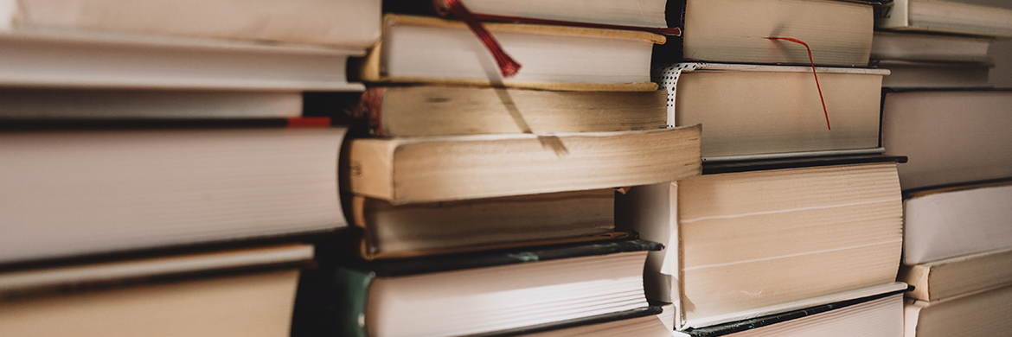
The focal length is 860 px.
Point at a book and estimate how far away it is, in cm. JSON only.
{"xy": [518, 162], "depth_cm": 31.4}
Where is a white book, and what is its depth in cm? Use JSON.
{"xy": [768, 240], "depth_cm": 39.2}
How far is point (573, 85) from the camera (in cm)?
33.9
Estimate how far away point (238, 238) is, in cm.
29.2
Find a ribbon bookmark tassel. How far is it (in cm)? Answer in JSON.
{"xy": [813, 73], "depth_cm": 41.5}
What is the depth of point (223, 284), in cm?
29.0
